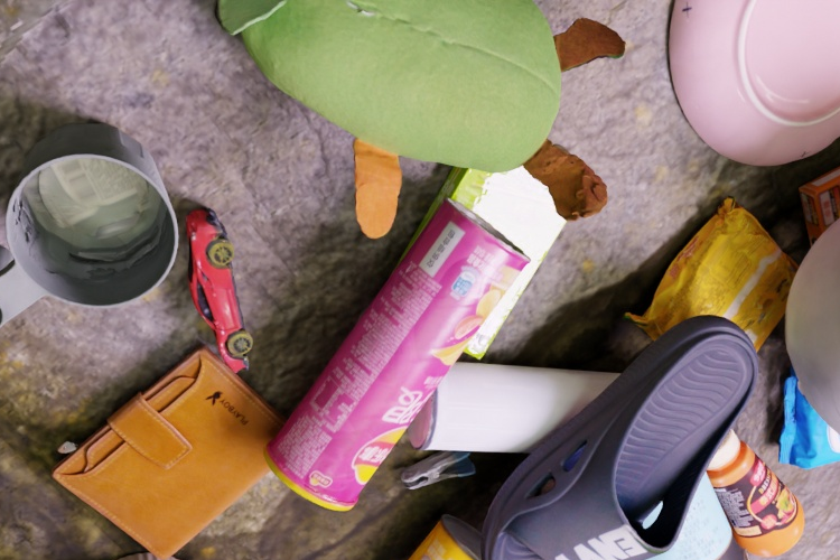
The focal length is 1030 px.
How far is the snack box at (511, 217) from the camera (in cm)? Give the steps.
Opposite edges: (555, 207), (465, 353)
True span parallel to the image plane: about 12.0 cm
Span in the image = sqrt((555 - 465)^2 + (353 - 207)^2) = 172 px
Depth = focal length * true span / span in the image = 1030 * 12.0 / 172 = 71.9 cm
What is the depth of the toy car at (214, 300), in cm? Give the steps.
Opposite edges: (199, 207), (232, 370)
True span parallel to the image plane: about 10.6 cm
Span in the image = sqrt((232 - 199)^2 + (370 - 207)^2) = 166 px
Depth = focal length * true span / span in the image = 1030 * 10.6 / 166 = 65.8 cm
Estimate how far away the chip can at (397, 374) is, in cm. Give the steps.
Opposite edges: (488, 228), (297, 494)
True span parallel to the image plane: about 21.7 cm
Span in the image = sqrt((488 - 297)^2 + (494 - 228)^2) = 327 px
Depth = focal length * true span / span in the image = 1030 * 21.7 / 327 = 68.4 cm
